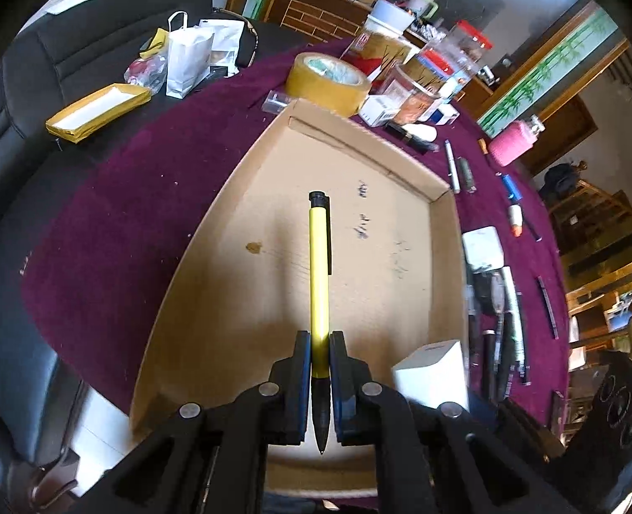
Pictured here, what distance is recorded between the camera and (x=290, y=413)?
0.229 feet

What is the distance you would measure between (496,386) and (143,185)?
1.343 ft

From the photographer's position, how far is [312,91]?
261 millimetres

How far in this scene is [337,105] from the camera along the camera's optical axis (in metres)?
0.28

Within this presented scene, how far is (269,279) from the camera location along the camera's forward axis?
17.4cm

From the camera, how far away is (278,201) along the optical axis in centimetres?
20.5

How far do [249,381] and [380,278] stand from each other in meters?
0.13

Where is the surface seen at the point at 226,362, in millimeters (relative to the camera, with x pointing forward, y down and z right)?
(141, 63, -55)

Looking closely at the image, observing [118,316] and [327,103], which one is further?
[327,103]

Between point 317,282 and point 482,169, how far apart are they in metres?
0.53

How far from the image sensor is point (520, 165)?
336.3 centimetres

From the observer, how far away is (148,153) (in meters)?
0.18

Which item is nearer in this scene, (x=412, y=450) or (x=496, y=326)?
(x=412, y=450)

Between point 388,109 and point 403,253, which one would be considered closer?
point 403,253

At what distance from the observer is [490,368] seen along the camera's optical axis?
22.0 centimetres

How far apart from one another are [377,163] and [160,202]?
0.22 metres

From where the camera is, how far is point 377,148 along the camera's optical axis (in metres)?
0.25

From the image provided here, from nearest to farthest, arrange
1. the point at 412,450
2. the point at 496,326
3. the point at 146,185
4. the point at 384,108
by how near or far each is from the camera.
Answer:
the point at 412,450
the point at 146,185
the point at 496,326
the point at 384,108

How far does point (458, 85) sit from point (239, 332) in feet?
1.88

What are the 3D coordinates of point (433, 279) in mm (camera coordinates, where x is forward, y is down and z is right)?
(237, 22, 118)

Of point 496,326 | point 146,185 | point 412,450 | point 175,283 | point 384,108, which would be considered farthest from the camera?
point 384,108

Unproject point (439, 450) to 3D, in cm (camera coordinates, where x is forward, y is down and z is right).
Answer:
(5.4, 5.7, 3.7)

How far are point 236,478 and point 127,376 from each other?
4.93 inches
